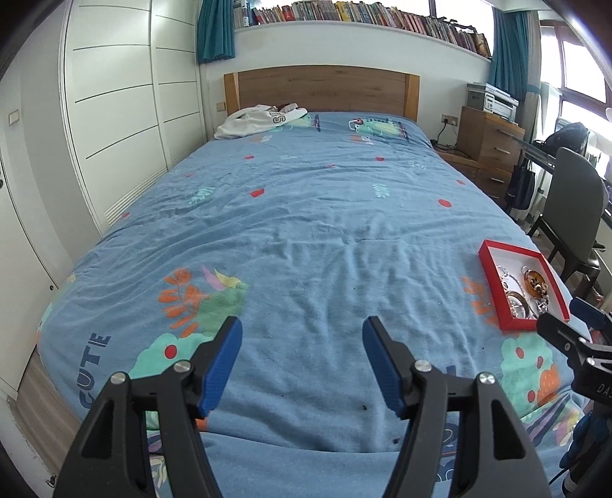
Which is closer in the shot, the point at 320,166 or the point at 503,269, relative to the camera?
the point at 503,269

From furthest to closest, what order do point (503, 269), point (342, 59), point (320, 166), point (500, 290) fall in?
point (342, 59)
point (320, 166)
point (503, 269)
point (500, 290)

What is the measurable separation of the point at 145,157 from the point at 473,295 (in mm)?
1600

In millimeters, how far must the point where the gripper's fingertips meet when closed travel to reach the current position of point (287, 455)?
192

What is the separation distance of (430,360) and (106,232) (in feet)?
3.047

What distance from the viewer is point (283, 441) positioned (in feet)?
0.676

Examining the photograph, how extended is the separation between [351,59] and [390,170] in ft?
4.320

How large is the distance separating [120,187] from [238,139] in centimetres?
73.1

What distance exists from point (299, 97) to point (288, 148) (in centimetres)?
91.9

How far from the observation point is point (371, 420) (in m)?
0.216

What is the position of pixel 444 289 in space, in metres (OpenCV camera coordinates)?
(0.241, 0.054, 0.347)

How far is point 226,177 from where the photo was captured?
73.6 cm

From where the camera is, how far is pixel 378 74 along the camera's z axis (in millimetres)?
1324

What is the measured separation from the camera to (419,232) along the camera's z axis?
470mm

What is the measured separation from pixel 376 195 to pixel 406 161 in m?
0.450

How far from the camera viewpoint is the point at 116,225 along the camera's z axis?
60.7 centimetres

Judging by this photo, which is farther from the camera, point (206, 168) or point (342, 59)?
point (342, 59)

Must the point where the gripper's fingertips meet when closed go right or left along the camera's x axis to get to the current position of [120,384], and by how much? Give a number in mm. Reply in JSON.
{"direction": "left", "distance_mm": 64}

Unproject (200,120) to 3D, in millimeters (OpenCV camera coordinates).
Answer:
(-905, -1213, 1676)

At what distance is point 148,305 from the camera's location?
346 millimetres

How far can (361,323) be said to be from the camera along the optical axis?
320 mm

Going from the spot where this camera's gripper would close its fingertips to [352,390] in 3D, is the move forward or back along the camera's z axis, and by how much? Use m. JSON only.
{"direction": "forward", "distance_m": 0.116}

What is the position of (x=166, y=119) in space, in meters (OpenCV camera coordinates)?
(-0.932, -0.947, 1.200)

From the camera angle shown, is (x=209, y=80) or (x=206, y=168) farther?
(x=209, y=80)

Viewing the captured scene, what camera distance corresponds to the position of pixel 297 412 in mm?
229

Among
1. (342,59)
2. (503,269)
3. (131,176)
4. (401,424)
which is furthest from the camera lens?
(342,59)

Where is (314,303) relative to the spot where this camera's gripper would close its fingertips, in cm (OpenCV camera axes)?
(1.7, 3.4, 22.1)
